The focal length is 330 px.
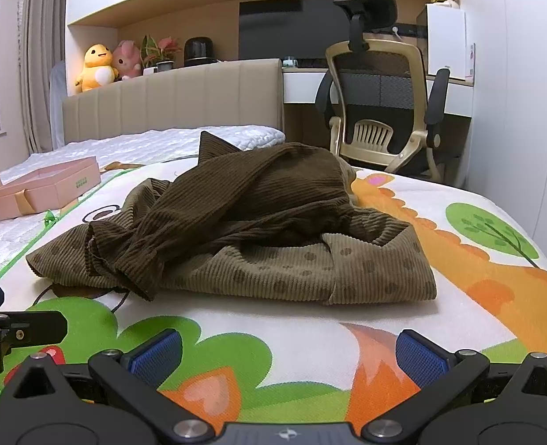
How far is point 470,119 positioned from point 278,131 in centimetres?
95.5

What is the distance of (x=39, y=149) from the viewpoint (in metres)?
2.263

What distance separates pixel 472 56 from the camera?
125.8 cm

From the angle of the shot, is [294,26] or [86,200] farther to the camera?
[294,26]

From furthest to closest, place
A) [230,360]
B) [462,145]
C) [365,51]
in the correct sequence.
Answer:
[462,145] → [365,51] → [230,360]

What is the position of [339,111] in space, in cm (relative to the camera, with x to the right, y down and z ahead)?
(29.7, -51.4, 144.7)

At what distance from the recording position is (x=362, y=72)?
1.328 meters

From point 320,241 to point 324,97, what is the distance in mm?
1296

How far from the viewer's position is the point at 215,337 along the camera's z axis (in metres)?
0.222

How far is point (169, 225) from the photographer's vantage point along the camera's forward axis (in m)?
0.249

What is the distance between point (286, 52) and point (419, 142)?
1036mm

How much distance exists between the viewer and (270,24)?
172.6 centimetres

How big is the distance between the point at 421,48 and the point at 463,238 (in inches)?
67.95

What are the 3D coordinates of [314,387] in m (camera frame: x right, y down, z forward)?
(0.024, 0.097, 0.177)

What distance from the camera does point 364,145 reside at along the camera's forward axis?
132.9 centimetres

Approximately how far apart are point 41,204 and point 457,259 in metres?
0.694

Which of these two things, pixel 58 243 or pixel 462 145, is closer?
pixel 58 243

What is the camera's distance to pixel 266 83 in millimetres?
1477

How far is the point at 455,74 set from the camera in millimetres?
1377

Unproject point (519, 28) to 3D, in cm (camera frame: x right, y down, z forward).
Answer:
(81.1, -69.2, 73.8)

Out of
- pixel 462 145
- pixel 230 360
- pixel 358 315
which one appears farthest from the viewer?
pixel 462 145

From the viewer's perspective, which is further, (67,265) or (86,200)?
(86,200)

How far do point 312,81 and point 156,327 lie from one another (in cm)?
148.2
